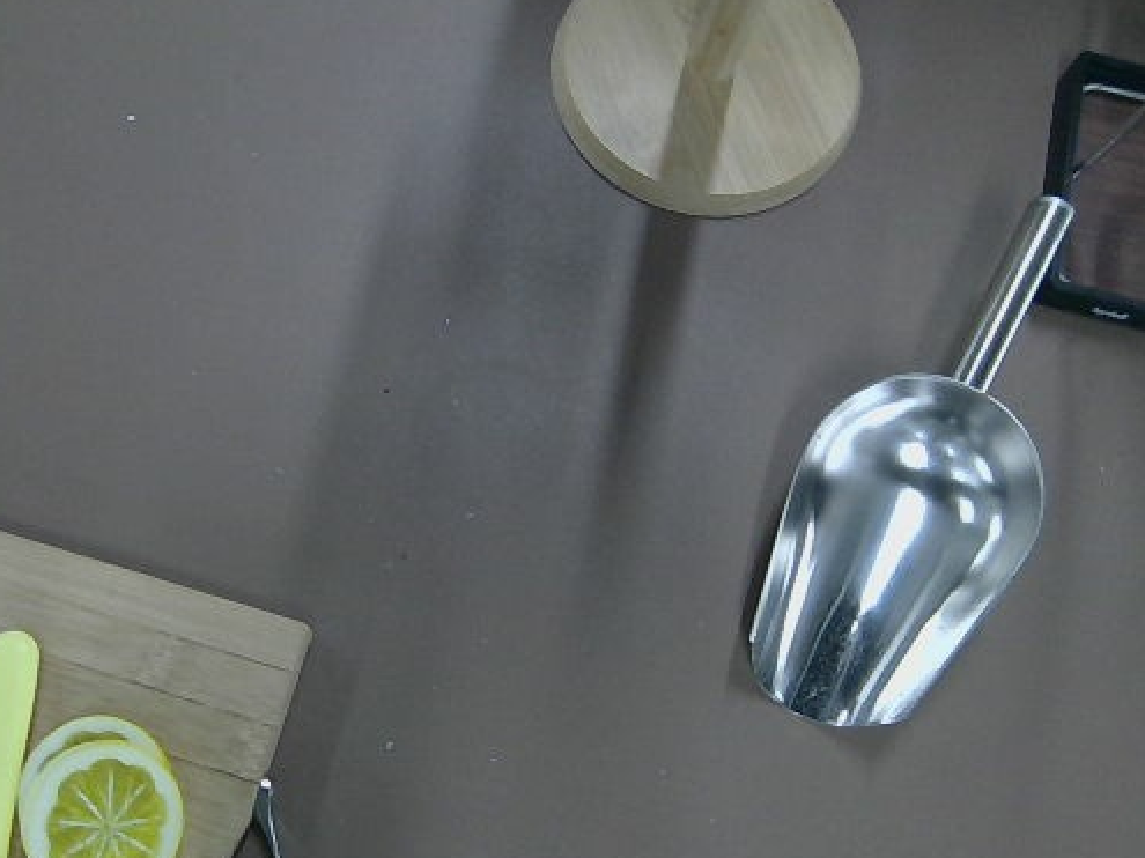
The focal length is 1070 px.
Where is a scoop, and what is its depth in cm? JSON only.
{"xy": [910, 516], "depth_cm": 44.4}
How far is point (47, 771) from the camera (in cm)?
40.2
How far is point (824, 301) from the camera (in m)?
0.499
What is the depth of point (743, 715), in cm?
44.8
